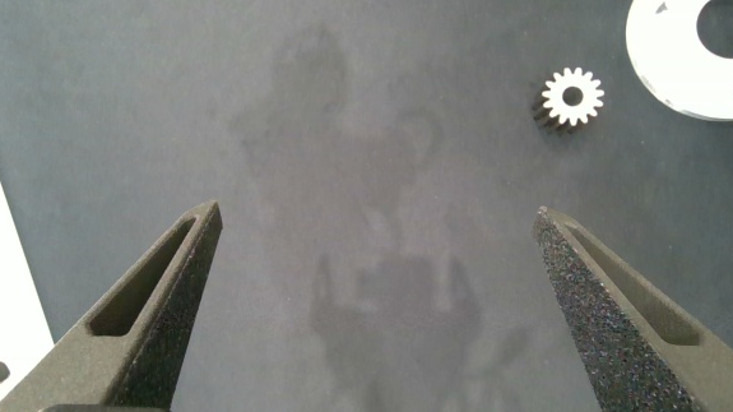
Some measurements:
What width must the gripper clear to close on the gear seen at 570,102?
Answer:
~40 millimetres
